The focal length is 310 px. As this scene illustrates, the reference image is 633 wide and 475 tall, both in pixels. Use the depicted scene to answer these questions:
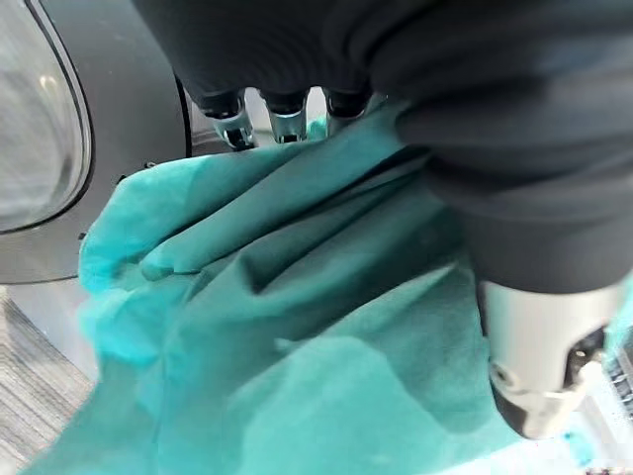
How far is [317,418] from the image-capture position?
0.386 feet

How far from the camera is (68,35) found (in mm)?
163

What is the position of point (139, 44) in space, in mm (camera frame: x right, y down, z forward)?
(-102, -117, 171)

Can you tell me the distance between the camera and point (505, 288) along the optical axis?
0.069m

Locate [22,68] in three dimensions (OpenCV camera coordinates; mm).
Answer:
(-177, -109, 177)

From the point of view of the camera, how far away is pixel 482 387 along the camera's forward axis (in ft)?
0.332

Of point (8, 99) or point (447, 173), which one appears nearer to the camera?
point (447, 173)

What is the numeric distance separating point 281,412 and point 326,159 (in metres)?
0.097

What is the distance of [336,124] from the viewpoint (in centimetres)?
10.6

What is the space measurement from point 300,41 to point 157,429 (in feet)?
0.499

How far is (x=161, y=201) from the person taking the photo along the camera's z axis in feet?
0.386

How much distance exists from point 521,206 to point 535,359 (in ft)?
0.122

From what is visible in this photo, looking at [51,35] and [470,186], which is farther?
[51,35]

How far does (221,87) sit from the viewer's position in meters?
0.080

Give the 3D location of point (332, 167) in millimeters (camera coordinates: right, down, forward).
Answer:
(3, -27, 96)

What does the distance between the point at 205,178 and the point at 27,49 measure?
161 mm

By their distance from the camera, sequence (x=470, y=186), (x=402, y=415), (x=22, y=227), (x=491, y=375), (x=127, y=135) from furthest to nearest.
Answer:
(x=22, y=227)
(x=127, y=135)
(x=402, y=415)
(x=491, y=375)
(x=470, y=186)

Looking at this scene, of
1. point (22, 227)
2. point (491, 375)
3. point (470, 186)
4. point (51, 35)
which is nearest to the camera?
point (470, 186)

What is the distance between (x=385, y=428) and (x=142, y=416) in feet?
0.343

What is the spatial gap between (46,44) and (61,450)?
0.683 ft

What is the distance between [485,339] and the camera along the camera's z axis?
0.321ft

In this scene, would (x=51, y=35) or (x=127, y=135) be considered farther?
(x=127, y=135)

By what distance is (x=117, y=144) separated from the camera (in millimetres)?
218
